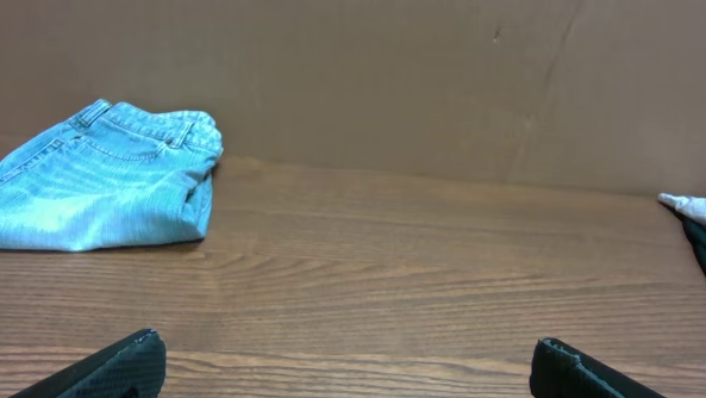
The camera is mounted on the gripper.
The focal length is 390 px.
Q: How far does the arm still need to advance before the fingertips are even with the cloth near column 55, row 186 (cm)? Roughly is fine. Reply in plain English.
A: I'd say 31cm.
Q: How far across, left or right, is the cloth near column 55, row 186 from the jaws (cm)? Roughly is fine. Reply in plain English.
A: 31cm left to line up with the cloth near column 55, row 186.
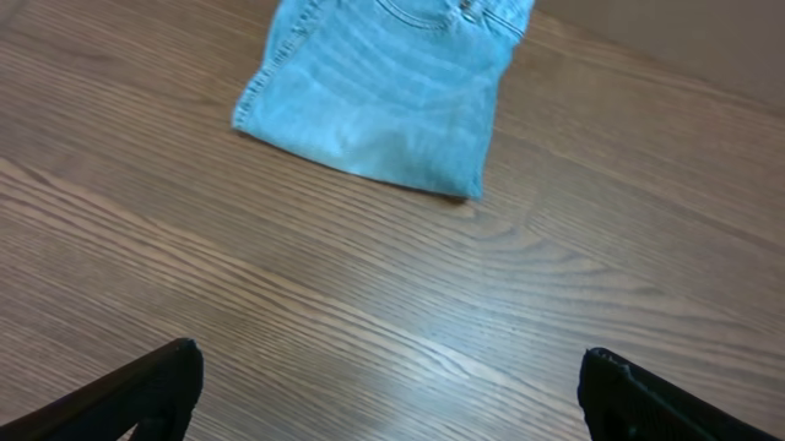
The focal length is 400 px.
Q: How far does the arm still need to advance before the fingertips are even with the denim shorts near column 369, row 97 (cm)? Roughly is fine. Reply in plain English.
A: I'd say 30cm.
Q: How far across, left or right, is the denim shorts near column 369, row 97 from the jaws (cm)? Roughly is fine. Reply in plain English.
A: 2cm left to line up with the denim shorts near column 369, row 97.
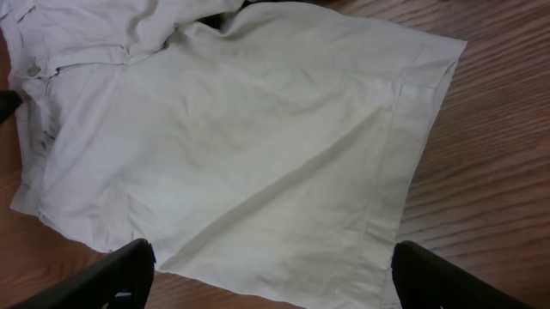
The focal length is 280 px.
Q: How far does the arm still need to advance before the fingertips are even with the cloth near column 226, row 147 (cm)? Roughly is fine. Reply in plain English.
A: I'd say 20cm.
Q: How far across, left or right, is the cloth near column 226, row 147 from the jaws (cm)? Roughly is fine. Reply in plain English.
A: 5cm left to line up with the cloth near column 226, row 147.
